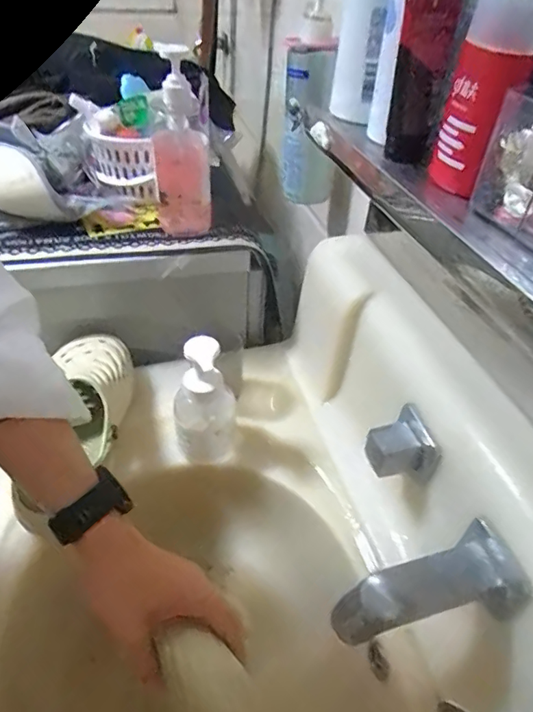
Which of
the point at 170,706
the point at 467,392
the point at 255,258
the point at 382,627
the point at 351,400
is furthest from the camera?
the point at 255,258

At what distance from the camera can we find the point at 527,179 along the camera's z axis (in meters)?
0.284

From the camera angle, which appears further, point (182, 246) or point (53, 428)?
point (182, 246)

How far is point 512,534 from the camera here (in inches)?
14.03

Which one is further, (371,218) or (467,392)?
(371,218)

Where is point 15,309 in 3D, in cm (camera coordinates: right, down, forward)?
(-19.1, -3.5, 37.3)

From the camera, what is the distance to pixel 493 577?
13.67 inches

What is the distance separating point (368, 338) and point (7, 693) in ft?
1.500

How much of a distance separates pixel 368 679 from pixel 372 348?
36.0cm

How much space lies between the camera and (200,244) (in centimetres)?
60.0

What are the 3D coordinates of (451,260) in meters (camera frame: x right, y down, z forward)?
(0.121, -0.062, 0.320)

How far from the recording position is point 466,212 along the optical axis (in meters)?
0.331

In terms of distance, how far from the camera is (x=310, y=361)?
26.10 inches

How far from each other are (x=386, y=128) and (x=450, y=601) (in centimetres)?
35.5

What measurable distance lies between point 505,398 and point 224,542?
1.271 ft

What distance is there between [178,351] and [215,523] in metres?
0.226

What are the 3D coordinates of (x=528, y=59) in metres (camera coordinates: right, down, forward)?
(0.153, -0.174, 0.287)

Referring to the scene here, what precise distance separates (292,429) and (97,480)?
0.919 ft

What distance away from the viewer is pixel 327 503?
53.8 cm

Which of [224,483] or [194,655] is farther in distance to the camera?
[224,483]

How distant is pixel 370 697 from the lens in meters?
0.527

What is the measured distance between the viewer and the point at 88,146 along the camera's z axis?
65.6 cm

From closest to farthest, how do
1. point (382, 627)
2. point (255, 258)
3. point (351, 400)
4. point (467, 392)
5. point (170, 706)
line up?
point (382, 627) < point (170, 706) < point (467, 392) < point (351, 400) < point (255, 258)
